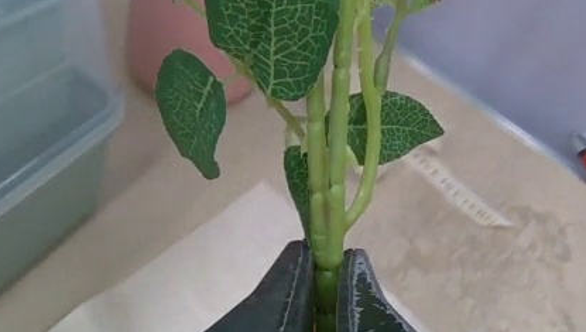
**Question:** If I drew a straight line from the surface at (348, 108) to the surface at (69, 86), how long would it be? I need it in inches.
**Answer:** 10.7 in.

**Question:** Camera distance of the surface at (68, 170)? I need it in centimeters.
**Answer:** 37.9 cm.

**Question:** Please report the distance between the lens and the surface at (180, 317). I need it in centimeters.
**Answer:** 43.5 cm.

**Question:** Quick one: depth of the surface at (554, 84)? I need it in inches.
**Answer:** 25.3 in.

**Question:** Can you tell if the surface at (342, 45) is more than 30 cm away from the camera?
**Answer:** No.

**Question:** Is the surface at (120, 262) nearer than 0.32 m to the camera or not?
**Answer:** No.

